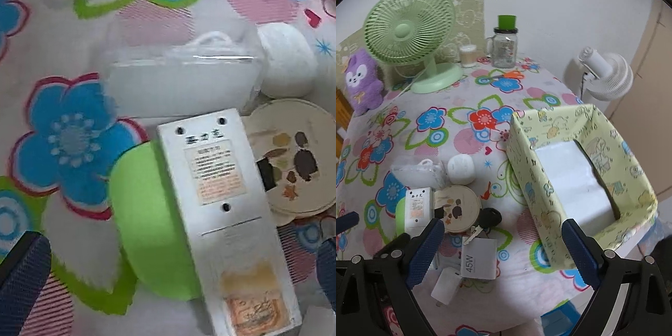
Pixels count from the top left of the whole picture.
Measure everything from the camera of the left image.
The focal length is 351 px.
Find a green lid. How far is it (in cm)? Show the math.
Location: (147, 230)
Opposite edges: (127, 151), (168, 297)
Size in the image = √((168 - 127)² + (297 - 151)²) = 152 px
Physical size ≈ 8.5 cm
Depth = focal length × physical size / size in the image = 351 × 8.5 / 152 = 19.6 cm
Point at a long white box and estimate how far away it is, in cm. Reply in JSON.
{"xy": [224, 230], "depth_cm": 16.5}
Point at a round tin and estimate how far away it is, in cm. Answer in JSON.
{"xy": [298, 164], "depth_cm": 19.8}
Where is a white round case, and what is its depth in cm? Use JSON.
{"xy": [287, 68], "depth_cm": 20.9}
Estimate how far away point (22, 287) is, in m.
0.091
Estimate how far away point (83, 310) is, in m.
0.172
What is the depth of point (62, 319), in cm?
17.0
